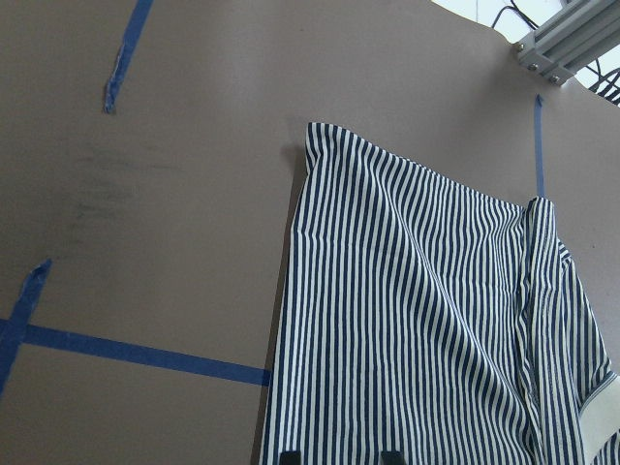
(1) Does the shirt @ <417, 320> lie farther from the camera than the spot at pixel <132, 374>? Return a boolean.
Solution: true
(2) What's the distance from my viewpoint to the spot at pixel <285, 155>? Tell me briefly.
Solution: The camera is 0.345m from the spot at pixel <285, 155>.
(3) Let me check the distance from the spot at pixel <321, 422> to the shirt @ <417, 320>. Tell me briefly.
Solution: I'd say 0.108m.
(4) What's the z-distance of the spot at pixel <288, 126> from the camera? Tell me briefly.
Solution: 0.354m, roughly.
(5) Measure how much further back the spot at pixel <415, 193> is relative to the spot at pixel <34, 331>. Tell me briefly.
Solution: Depth difference is 0.135m.
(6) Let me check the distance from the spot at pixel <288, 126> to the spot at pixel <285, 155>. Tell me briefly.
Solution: I get 0.026m.
